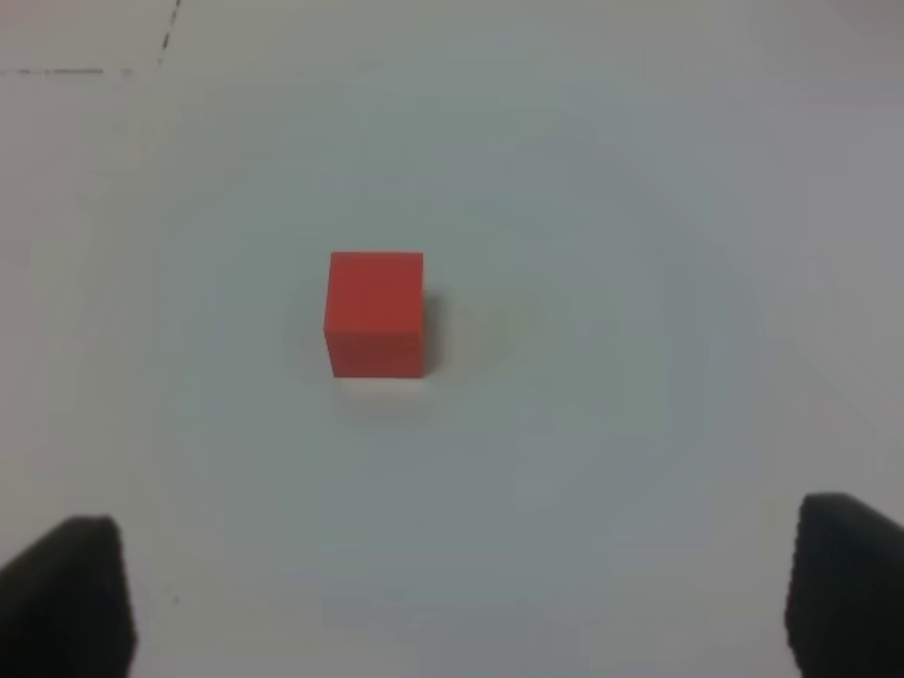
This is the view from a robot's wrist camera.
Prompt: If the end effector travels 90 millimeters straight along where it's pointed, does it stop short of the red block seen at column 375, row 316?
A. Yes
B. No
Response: A

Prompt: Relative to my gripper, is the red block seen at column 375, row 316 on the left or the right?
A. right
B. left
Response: B

